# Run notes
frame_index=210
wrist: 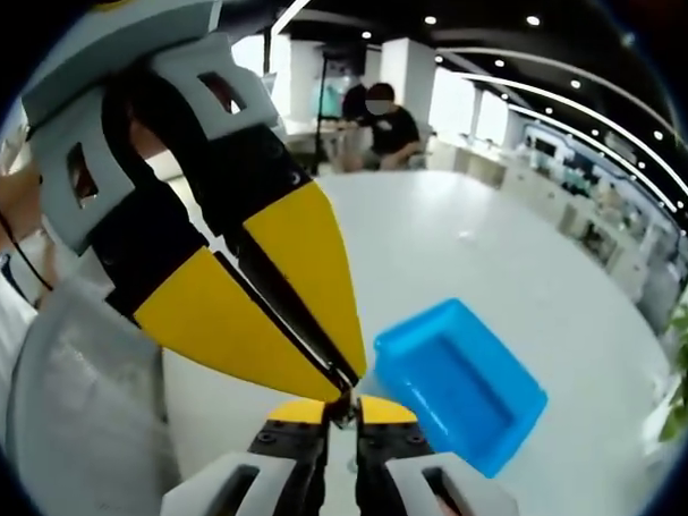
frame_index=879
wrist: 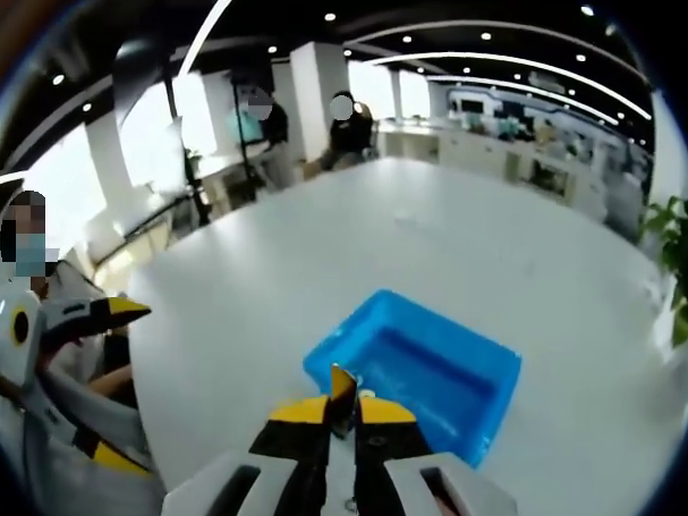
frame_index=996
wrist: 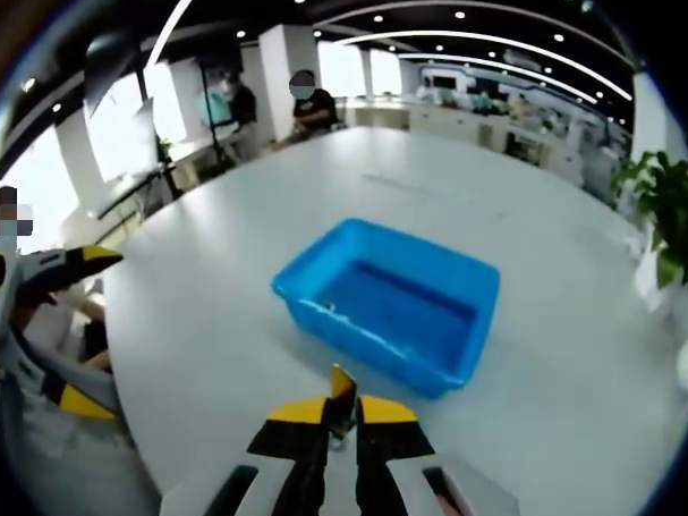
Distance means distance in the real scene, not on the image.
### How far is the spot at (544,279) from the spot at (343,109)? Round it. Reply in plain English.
It comes to 8 ft.

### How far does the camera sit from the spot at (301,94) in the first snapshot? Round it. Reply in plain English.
10 ft or so.

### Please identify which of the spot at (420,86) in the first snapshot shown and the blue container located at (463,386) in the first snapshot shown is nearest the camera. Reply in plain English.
The blue container located at (463,386) in the first snapshot shown, it seems.

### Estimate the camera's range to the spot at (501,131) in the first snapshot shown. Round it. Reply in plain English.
Estimated at 13 ft.

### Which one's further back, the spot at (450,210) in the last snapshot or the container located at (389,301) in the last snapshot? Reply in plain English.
Farther: the spot at (450,210) in the last snapshot

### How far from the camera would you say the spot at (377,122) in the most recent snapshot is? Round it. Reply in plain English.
That's 9 ft.

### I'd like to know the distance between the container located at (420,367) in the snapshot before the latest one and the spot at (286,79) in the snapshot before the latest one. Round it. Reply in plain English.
The distance is about 14 ft.

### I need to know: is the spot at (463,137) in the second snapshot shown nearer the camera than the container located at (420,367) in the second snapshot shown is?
no

